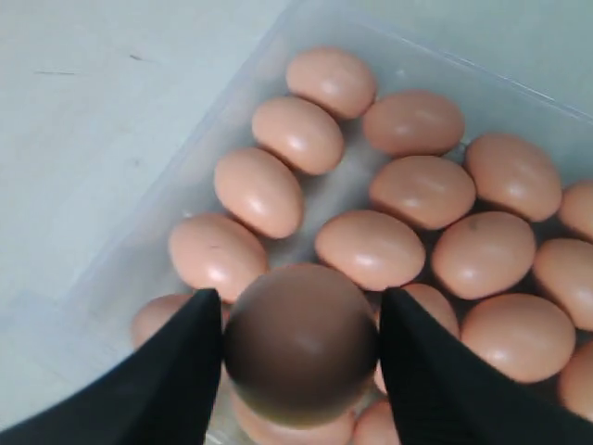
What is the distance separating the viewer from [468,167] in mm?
261

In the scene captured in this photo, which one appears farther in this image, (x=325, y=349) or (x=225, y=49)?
(x=225, y=49)

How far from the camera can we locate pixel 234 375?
107mm

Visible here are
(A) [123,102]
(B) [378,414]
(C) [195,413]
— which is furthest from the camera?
(A) [123,102]

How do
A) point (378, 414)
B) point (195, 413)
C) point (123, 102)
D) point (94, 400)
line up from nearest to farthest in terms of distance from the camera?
point (94, 400) < point (195, 413) < point (378, 414) < point (123, 102)

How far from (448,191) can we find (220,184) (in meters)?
0.122

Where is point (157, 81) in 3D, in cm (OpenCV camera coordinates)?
(-9.8, -8.5, 32.5)

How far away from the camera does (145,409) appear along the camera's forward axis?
0.067 metres

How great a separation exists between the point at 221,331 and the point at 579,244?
0.654ft

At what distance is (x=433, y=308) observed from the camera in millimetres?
222

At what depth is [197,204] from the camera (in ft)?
0.954

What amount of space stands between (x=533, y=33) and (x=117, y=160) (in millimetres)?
303

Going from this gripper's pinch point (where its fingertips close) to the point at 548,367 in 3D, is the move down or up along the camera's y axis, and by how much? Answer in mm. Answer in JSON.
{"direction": "down", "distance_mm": 44}

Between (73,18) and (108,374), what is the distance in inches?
13.52

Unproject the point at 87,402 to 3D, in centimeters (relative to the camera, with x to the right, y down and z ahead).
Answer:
(-3.1, 3.0, 6.9)

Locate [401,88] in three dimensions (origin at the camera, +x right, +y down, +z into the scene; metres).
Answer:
(0.074, -0.079, 0.317)

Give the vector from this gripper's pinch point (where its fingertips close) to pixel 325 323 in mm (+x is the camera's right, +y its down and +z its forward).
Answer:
(5, -4, -16)

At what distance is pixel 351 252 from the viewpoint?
0.233 meters

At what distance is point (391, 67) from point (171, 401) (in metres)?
0.290

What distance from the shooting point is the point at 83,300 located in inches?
10.72

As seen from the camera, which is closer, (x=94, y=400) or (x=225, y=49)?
(x=94, y=400)

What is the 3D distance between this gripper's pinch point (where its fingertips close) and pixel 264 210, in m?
0.127

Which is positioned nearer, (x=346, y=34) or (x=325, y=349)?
(x=325, y=349)

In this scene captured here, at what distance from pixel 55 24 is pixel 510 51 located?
0.332m

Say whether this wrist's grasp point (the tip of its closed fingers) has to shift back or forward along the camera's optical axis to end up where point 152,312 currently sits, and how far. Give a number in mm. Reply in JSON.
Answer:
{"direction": "forward", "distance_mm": 99}

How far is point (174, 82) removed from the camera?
0.324 meters

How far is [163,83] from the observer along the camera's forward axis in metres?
0.324
